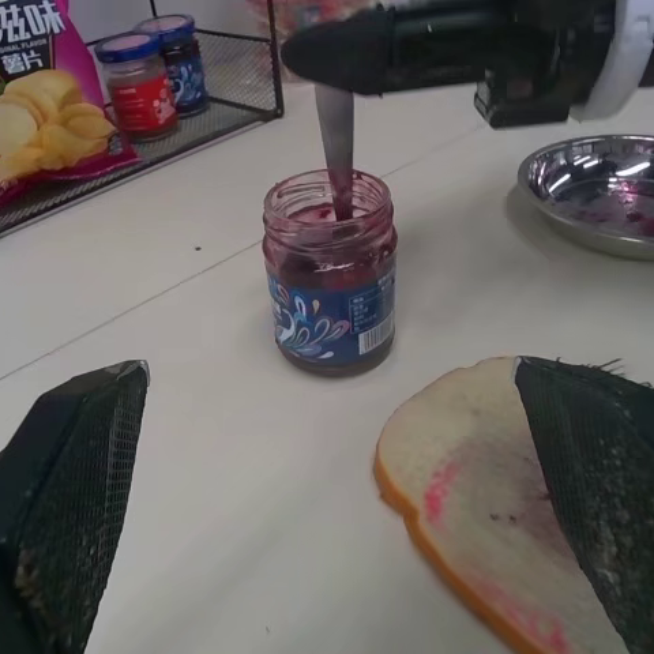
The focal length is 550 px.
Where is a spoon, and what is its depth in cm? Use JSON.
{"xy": [333, 151], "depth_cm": 23.3}
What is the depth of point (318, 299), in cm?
22.5
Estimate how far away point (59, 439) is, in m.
0.068
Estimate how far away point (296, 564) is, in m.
0.193
